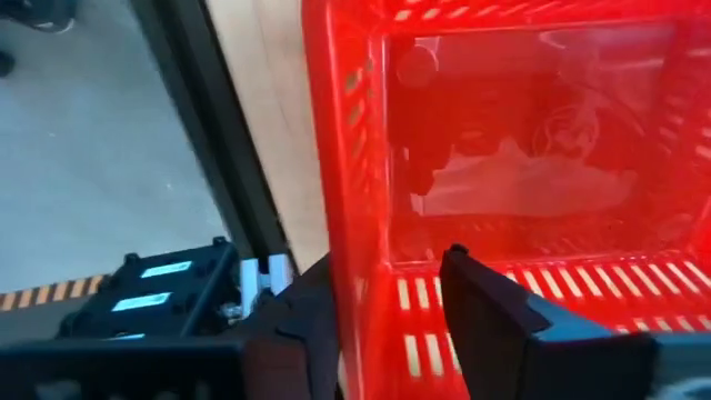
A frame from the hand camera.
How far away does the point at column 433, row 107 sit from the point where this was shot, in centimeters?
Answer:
approx. 12 cm
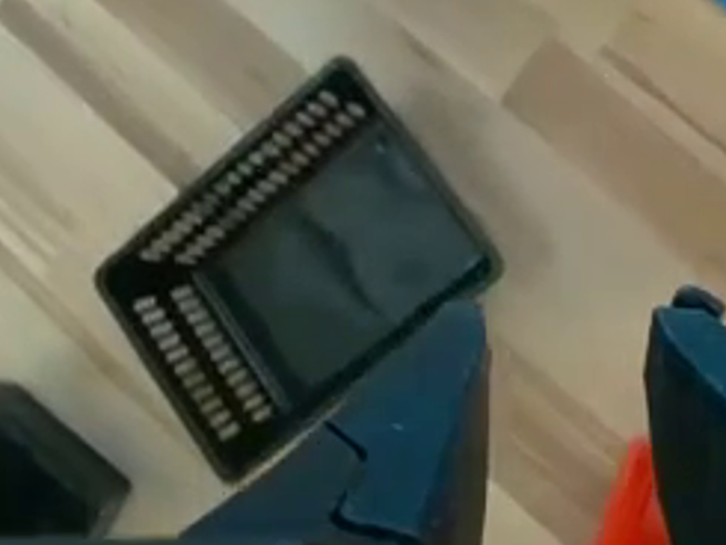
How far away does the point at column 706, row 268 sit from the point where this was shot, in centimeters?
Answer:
approx. 40 cm
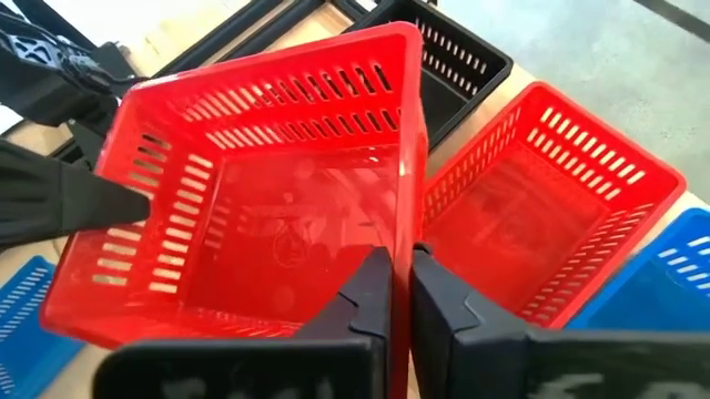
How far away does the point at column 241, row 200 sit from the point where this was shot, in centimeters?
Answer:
approx. 19 cm
